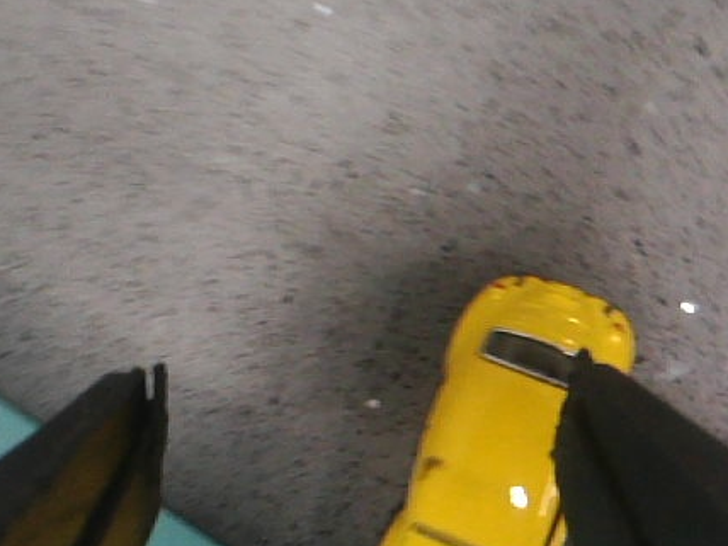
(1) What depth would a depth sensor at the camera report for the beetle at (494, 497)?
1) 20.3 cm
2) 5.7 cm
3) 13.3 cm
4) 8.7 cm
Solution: 1
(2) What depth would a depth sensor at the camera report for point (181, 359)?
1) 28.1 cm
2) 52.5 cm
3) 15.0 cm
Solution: 1
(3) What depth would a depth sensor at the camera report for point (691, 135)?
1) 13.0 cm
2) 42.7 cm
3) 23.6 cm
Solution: 3
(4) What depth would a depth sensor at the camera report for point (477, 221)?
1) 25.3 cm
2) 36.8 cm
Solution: 1
